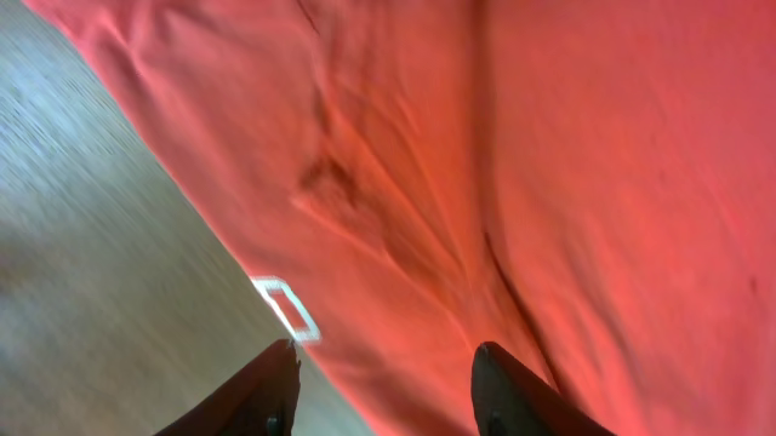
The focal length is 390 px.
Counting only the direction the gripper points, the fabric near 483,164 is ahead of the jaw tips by 12.3 cm.
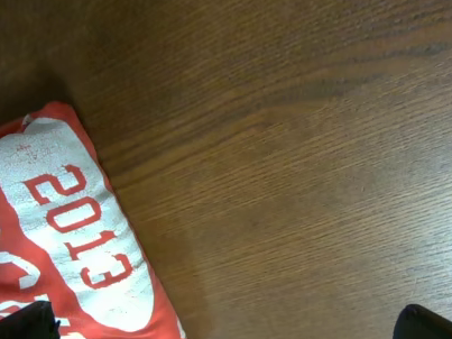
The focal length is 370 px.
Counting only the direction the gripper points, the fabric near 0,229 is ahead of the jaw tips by 10.7 cm.
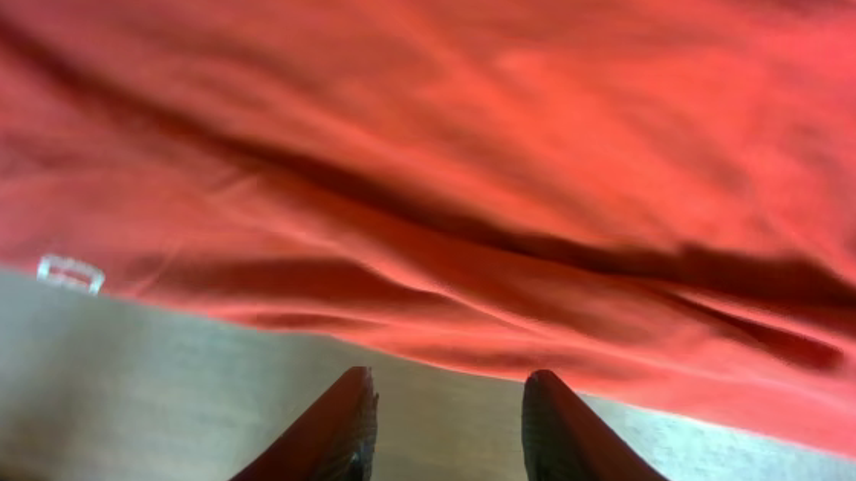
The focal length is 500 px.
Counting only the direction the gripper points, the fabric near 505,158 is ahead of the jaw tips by 12.3 cm.
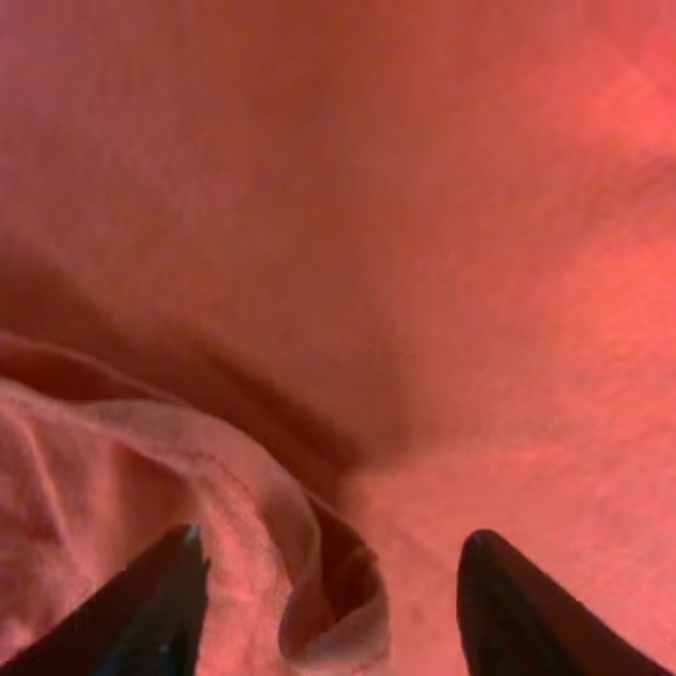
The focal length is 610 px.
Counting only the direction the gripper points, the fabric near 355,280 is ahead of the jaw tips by 4.4 cm.
